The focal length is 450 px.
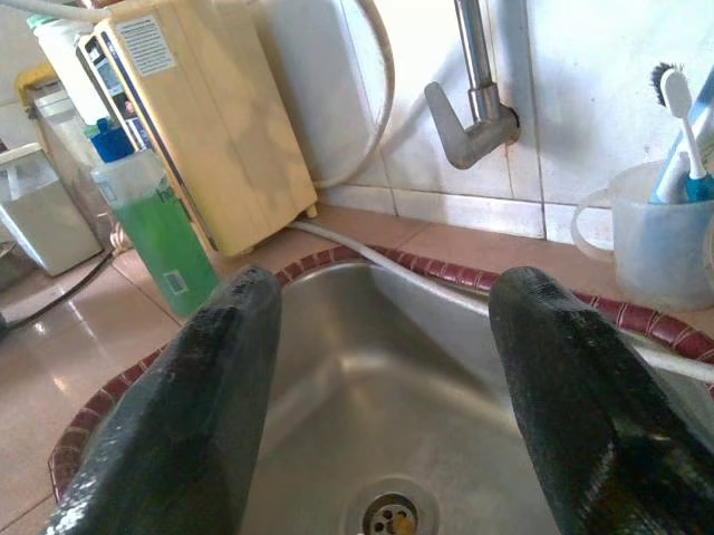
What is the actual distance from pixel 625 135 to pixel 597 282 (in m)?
0.11

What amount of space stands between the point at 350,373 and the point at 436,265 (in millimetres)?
195

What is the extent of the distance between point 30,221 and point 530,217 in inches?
29.42

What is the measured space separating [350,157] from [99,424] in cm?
38.6

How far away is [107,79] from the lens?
1.657 ft

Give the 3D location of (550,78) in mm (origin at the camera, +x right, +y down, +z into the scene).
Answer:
(144, -136, 334)

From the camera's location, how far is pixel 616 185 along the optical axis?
301 millimetres

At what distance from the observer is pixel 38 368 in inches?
19.24

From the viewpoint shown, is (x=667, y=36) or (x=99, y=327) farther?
(x=99, y=327)

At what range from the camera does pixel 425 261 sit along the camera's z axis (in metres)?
0.45

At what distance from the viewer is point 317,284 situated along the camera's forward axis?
512 mm

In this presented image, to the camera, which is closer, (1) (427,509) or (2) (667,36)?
(2) (667,36)

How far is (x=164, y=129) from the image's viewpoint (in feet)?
1.52

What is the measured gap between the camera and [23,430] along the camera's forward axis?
39.3cm

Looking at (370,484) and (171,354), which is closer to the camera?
(171,354)

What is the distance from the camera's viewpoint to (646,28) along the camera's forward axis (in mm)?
276

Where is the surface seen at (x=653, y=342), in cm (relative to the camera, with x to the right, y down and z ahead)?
(18.6, 5.2, 28.1)

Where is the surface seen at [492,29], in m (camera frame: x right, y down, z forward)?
(0.103, -0.177, 0.343)

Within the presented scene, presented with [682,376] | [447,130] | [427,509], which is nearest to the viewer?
[682,376]

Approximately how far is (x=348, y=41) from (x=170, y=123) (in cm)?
20.3

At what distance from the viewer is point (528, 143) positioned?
0.37 metres

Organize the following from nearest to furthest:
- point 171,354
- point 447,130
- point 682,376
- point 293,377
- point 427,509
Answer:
point 171,354 → point 682,376 → point 447,130 → point 427,509 → point 293,377

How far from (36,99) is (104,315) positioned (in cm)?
53.4
